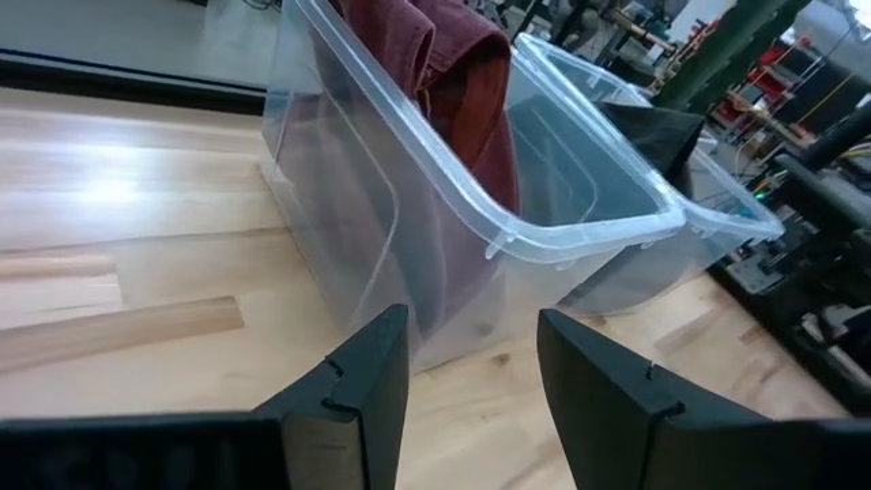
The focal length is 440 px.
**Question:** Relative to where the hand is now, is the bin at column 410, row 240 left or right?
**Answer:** left

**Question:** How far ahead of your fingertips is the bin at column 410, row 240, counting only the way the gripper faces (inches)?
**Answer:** 4.1 inches

